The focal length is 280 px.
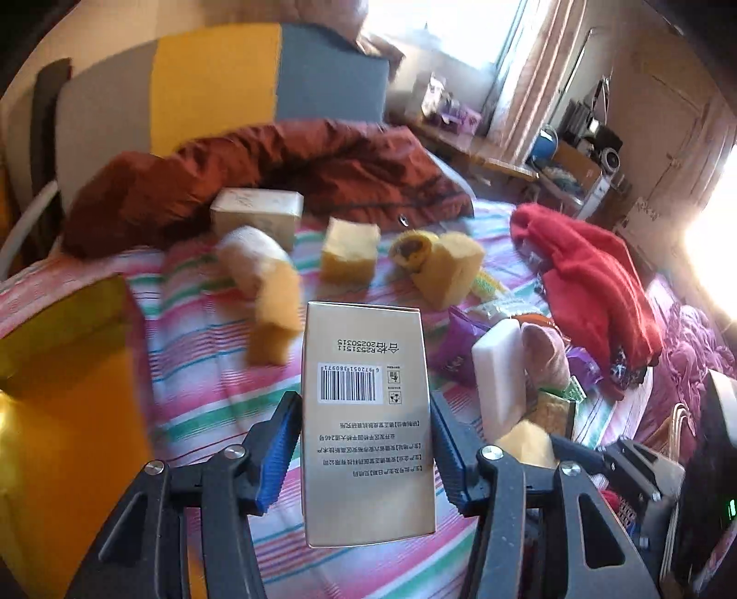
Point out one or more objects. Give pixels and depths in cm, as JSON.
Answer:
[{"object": "box", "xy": [368, 424], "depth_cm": 10.1}]

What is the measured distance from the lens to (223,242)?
259 mm

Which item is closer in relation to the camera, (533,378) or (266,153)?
(533,378)

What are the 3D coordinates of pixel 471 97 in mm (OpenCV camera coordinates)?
(579, -1199, 1079)

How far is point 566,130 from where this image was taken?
55.74 inches

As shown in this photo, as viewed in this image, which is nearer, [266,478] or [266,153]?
[266,478]

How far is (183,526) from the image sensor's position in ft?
0.186

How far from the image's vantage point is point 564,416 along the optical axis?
183mm

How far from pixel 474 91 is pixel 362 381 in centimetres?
167.5

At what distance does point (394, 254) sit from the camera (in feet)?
1.091

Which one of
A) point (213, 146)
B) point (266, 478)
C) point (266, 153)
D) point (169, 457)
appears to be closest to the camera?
point (266, 478)

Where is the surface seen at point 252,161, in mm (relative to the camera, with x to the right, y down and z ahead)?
(-150, -217, 318)

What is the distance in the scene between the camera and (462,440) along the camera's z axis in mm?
87

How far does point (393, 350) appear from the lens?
0.115 metres

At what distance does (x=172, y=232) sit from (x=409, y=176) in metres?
0.356

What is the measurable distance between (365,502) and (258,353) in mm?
164

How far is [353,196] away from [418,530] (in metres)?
0.390

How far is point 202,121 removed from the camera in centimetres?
56.9
